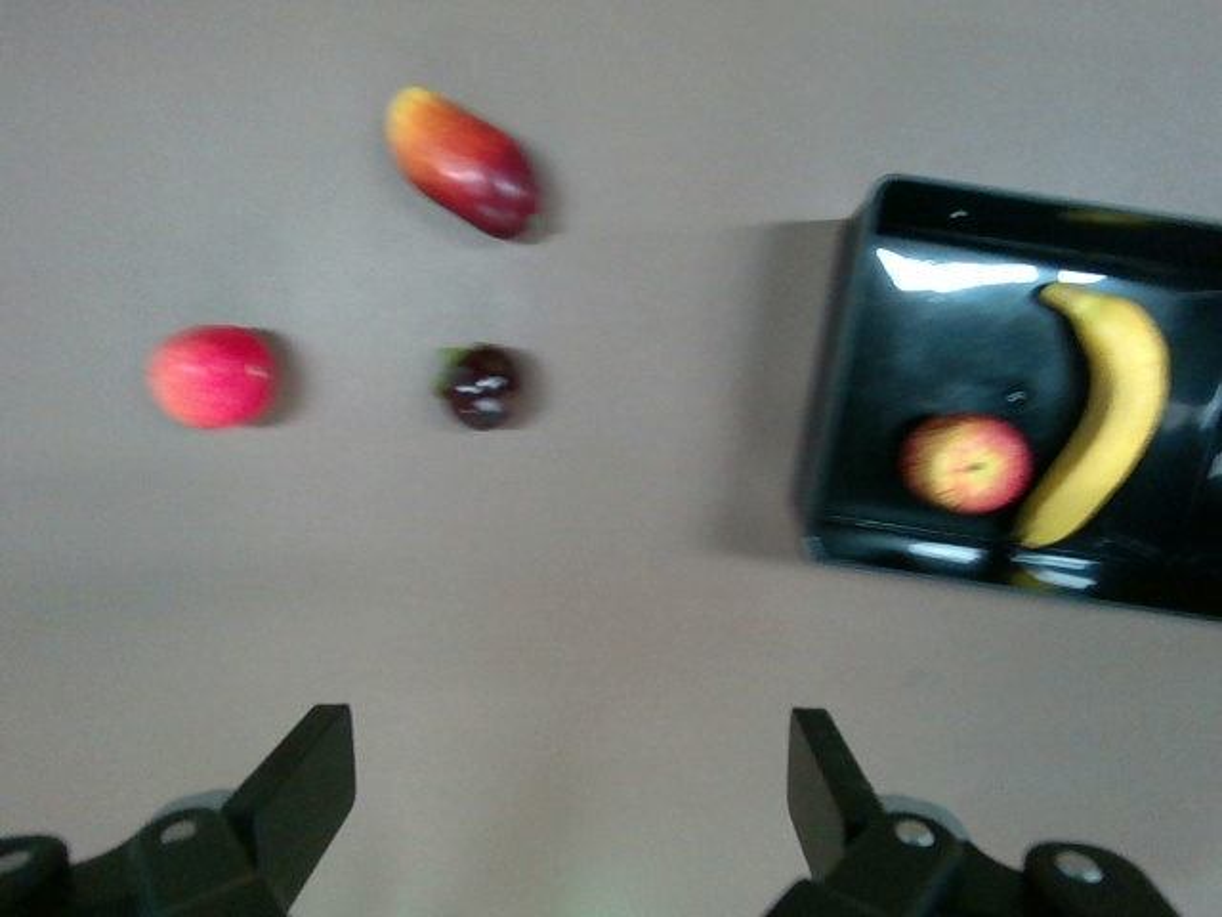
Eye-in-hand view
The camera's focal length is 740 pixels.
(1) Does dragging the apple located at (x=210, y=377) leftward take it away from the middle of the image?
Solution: yes
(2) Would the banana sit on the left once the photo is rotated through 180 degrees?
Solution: yes
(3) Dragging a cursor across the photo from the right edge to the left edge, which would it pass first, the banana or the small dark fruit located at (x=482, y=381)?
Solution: the banana
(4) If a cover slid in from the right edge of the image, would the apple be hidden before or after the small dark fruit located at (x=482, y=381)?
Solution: after
